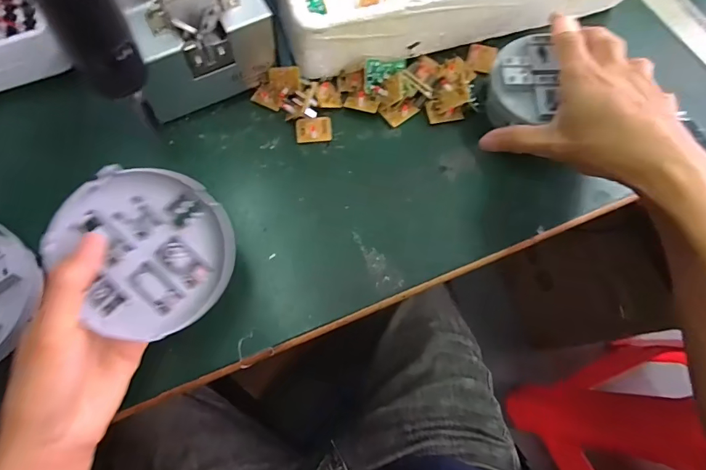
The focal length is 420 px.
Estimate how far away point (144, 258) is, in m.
0.258
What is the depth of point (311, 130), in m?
0.370
